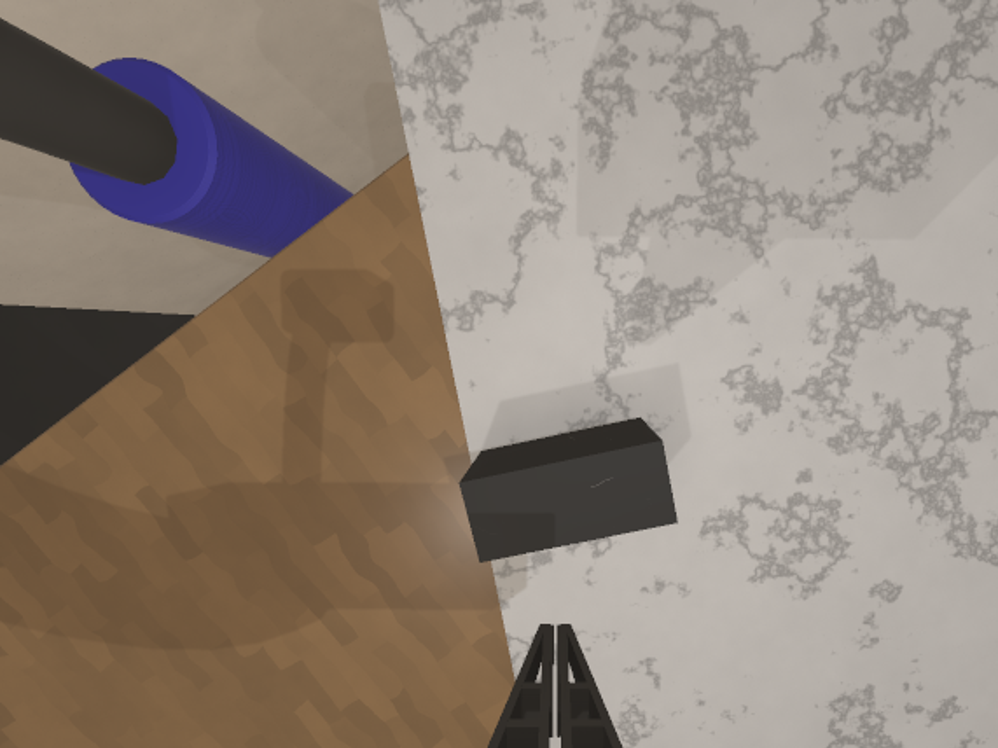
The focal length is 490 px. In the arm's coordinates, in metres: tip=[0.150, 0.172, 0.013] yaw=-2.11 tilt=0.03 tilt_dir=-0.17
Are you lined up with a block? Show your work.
Block: at (567, 490)
Spot straight below the gripper: (557, 514)
Error right in the picture ≈ 0.005 m
Error up in the picture ≈ 0.013 m
Picture right, in the arm's axes = (cos(yaw), sin(yaw)) = (cos(-2.11), sin(-2.11)) = (-0.513, -0.858)
Picture up, in the arm's axes = (-sin(yaw), cos(yaw)) = (0.858, -0.513)
Move = error right × picture right + error up × picture up = 0.005 × (-0.513, -0.858) + 0.013 × (0.858, -0.513) = (0.009, -0.011) m
Goal = tip + move = (0.150, 0.172) + (0.009, -0.011) = (0.159, 0.161) m
Distance to move = √(0.009² + (-0.011)²) = 0.014 m
Lined up (within 0.02 m)? 0.014 < 0.02, so yes
